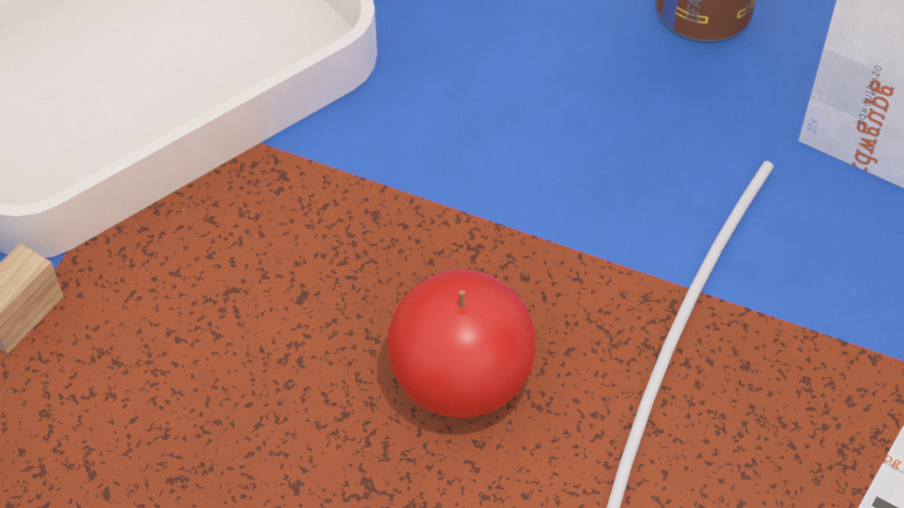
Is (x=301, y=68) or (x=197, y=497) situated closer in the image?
(x=197, y=497)

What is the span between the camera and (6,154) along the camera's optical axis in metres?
0.812

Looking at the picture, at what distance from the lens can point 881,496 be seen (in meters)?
0.702

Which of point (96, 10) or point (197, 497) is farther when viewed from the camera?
point (96, 10)

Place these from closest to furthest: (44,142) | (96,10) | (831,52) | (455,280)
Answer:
(455,280), (831,52), (44,142), (96,10)

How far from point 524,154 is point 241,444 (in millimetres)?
213

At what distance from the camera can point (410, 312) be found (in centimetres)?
69.5

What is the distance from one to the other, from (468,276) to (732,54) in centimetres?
24.0

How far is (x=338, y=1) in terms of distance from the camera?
0.860 meters

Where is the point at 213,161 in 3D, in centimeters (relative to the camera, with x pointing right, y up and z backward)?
(-12.0, 4.7, -80.6)

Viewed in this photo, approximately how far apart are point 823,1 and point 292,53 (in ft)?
0.956

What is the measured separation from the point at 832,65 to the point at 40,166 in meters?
0.394

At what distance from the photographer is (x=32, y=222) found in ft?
2.476

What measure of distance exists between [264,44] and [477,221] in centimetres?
16.1

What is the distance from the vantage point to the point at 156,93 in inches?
32.89

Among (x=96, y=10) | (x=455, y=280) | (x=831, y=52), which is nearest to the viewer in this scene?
(x=455, y=280)

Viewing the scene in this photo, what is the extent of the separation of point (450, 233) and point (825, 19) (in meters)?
0.250

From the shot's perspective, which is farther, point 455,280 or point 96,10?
point 96,10

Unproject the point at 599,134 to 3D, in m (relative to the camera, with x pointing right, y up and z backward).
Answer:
(0.076, 0.062, -0.824)

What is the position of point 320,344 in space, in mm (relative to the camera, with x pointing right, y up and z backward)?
(-61, -42, -749)

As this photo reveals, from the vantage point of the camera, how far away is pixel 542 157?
32.10 inches

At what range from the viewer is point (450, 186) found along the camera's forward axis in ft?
2.640

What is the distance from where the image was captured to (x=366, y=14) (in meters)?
0.824
